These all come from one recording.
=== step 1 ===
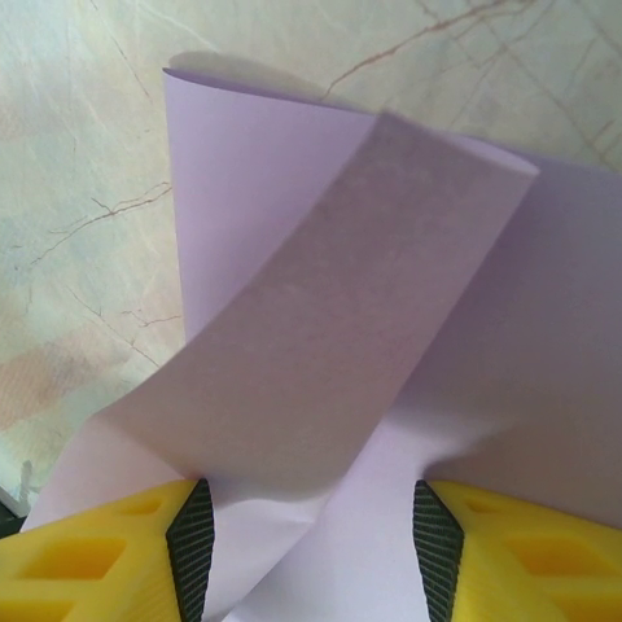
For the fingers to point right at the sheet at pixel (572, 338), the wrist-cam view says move up.
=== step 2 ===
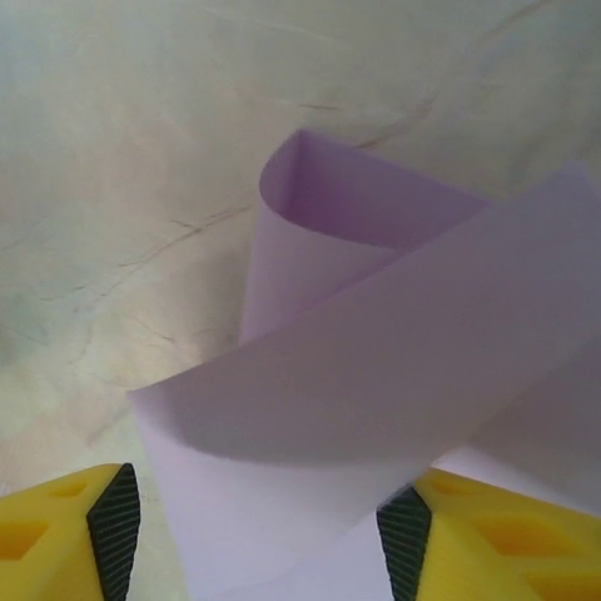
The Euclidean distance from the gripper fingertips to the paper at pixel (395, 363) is 3.5 centimetres.
